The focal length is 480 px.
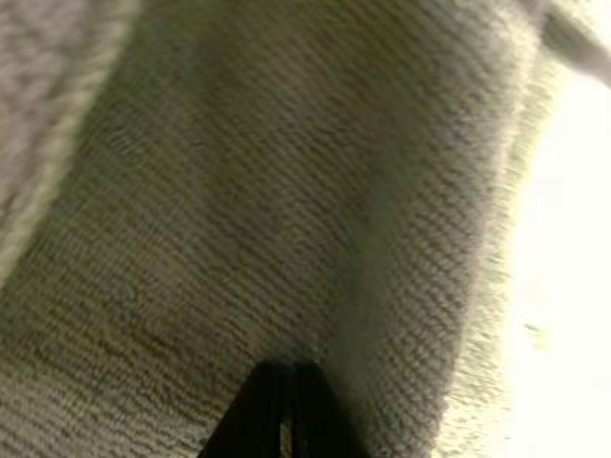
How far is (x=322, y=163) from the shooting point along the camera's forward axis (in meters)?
0.092

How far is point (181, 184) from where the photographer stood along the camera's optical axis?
8.8 centimetres

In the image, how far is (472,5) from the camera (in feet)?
0.289

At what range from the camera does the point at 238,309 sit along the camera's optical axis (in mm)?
92

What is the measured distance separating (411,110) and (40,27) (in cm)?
6.7

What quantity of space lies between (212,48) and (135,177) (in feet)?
0.090

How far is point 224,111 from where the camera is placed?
0.088m

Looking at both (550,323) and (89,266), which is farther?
(550,323)

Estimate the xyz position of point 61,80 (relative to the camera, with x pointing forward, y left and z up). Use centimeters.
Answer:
(8.0, 4.2, 2.5)

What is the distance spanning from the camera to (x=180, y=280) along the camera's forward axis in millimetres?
89

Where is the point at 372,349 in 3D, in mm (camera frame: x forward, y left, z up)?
(99, -13, -24)

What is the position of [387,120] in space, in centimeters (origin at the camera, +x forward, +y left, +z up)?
(9.2, -1.5, 2.1)

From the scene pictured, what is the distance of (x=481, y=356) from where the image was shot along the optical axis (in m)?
0.106

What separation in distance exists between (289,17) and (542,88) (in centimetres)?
5.3

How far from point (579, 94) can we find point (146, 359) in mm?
102

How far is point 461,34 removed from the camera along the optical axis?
89 mm

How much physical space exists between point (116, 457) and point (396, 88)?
88 millimetres

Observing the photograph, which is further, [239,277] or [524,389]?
[524,389]

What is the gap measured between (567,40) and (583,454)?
3.74 inches

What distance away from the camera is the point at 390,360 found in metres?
0.099
